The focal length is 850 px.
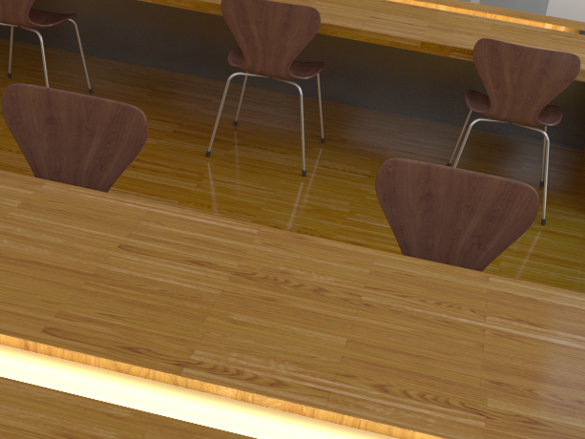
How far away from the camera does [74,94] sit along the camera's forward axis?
2150 millimetres

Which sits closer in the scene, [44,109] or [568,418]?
[568,418]

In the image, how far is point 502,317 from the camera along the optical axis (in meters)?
1.62

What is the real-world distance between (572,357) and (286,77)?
2030mm

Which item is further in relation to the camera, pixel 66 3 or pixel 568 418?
pixel 66 3

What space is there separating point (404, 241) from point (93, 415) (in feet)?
3.21

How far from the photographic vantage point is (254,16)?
3180 millimetres

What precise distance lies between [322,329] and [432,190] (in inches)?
24.1

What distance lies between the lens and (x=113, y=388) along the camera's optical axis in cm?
139

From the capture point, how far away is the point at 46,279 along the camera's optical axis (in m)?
1.60

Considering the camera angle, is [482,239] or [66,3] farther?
[66,3]

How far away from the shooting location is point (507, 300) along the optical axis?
1676 mm

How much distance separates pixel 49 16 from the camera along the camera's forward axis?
371 centimetres

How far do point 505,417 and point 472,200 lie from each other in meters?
0.73

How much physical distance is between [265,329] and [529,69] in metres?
1.89

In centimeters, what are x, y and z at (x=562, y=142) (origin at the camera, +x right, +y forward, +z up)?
(130, 400, 37)

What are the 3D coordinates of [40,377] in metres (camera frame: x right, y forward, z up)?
(-0.40, 1.40, -0.25)

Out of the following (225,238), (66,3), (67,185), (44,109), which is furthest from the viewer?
(66,3)

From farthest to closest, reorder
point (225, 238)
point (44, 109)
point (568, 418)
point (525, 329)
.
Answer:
point (44, 109) > point (225, 238) > point (525, 329) > point (568, 418)

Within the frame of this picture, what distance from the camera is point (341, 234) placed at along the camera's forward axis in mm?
3056

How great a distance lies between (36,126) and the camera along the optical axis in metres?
2.20

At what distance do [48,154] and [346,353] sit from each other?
1.10 meters

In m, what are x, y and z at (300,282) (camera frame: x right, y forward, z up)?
(0.02, 1.67, -0.12)
